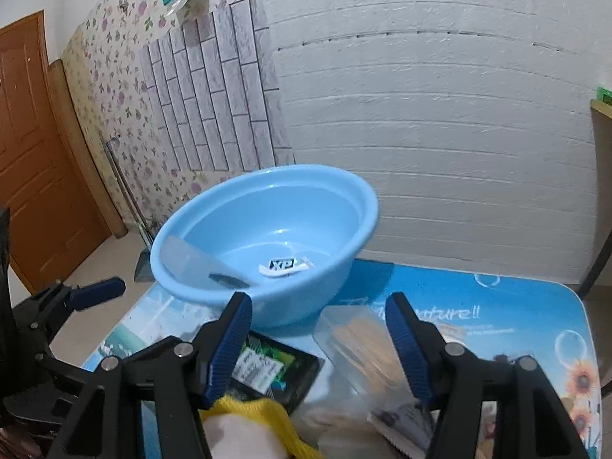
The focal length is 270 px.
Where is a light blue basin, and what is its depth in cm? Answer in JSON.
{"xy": [352, 189], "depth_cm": 31.7}
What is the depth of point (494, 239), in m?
0.70
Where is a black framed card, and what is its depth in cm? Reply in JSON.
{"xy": [274, 371], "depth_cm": 19.7}
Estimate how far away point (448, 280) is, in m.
0.28
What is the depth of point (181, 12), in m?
0.60
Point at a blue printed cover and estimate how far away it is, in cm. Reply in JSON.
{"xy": [518, 324], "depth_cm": 20.6}
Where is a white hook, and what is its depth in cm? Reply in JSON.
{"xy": [285, 267], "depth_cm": 33.2}
